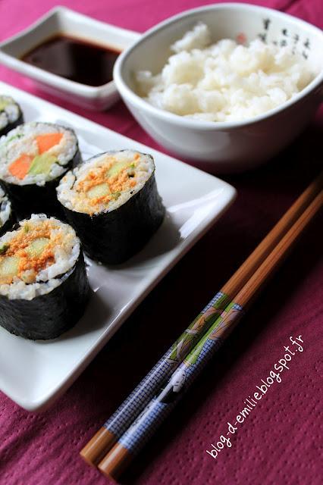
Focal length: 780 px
- the orange crab filling located at column 110, row 182 further than 80 centimetres from cam
[A] Yes [B] No
- B
- From where this photo was taken, how far away is the dark soy sauce?
[A] 48.5 centimetres [B] 23.0 centimetres
- A
- how far away is the patterned chopstick handle located at column 180, row 381 from the camera in this shot
[A] 8.8 centimetres [B] 30.8 centimetres [C] 16.4 centimetres
- B
- Which of these is closer to the viewer: the white sushi rice located at column 224, row 77 or the spot at column 110, row 299?
[A] the white sushi rice located at column 224, row 77 [B] the spot at column 110, row 299
- B
- At what distance from the camera does the maki roll located at column 113, row 203 appear?
[A] 34.5 centimetres [B] 49.0 centimetres
- A
- What is the distance between the camera and the nori seaweed wrapper located at column 120, row 226?
[A] 34.6 centimetres [B] 17.8 centimetres [C] 9.2 centimetres
- A
- Looking at this photo, what's the depth of the spot at column 211, row 64?
[A] 72.8 centimetres [B] 40.2 centimetres
- B
